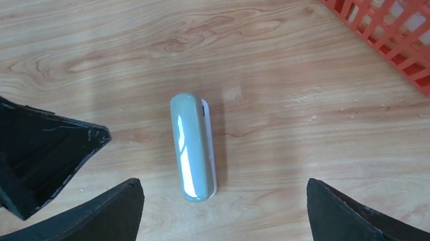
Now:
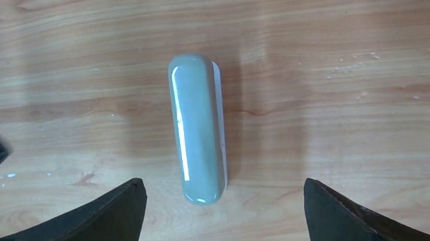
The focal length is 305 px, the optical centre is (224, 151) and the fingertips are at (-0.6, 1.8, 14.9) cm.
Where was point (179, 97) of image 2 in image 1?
[177, 123]
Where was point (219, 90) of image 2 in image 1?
[208, 119]
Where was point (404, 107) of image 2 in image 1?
[345, 124]
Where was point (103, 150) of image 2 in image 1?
[124, 169]
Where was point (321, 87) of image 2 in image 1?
[283, 113]
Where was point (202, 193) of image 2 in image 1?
[195, 192]
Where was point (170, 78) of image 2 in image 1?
[171, 111]
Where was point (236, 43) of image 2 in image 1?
[220, 86]
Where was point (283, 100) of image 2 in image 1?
[255, 125]
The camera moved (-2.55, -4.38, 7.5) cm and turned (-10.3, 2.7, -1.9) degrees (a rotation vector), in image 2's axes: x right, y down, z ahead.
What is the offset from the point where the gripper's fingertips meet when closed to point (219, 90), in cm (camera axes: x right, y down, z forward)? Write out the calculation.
Same point in image 1: (208, 119)
Lens distortion: small
Without the rotation = (208, 119) rotated by (10.3, -2.7, 1.9) degrees = (195, 61)
Disparity in y = 61 - 90 = -29 px
Pixels from centre = 61 - 151 = -90 px
Depth = (focal length · move down - pixels from centre · move ahead) / disparity = (305 · (-4.38) - (-90) · 7.5) / (-29) = (-1335.9 - (-675)) / (-29) = -660.9 / (-29) = 22.8 cm
Right of the camera = (x - centre x) · depth / focal length = (219 - 224) · 22.8 / 305 = -0.4 cm
Down from the camera = (y - centre y) · depth / focal length = (90 - 151) · 22.8 / 305 = -4.6 cm
From the fingertips = (right, down, depth) - fingertips = (-0.4, -4.6, 22.8) - (-0.6, 1.8, 14.9) = (0.2, -6.4, 7.9) cm
Would closing now pinch that exact spot? no
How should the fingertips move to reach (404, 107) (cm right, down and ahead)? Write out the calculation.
Same point in image 1: (345, 124)
Lens distortion: small
Without the rotation = (345, 124) rotated by (10.3, -2.7, 1.9) degrees = (334, 72)
Disparity in x = 334 - 404 = -70 px
Pixels from centre = 334 - 224 = 110 px
Depth = (focal length · move right - pixels from centre · move ahead) / disparity = (305 · (-2.55) - 110 · 7.5) / (-70) = (-777.75 - 825) / (-70) = -1602.75 / (-70) = 22.9 cm
Right of the camera ≈ 13.7 cm
Down from the camera ≈ -3.4 cm
From the fingertips = (right, down, depth) - fingertips = (13.7, -3.4, 22.9) - (-0.6, 1.8, 14.9) = (14.3, -5.2, 8.0) cm
Would closing now pinch that exact spot? no
